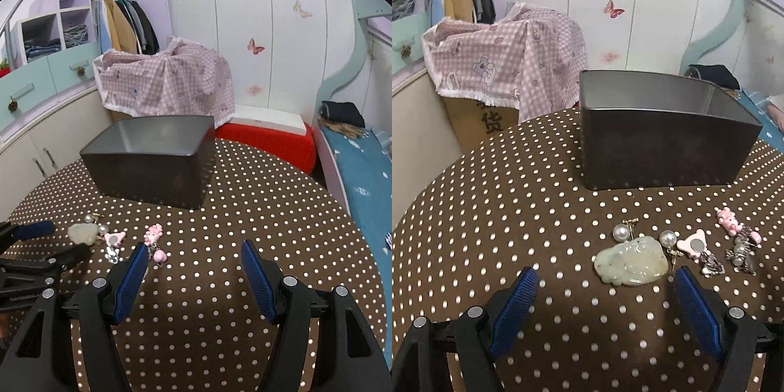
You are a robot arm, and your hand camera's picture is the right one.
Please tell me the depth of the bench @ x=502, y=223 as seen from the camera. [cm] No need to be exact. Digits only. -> 14
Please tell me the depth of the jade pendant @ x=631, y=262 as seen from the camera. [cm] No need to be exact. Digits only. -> 12
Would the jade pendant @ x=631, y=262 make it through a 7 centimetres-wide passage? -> Yes
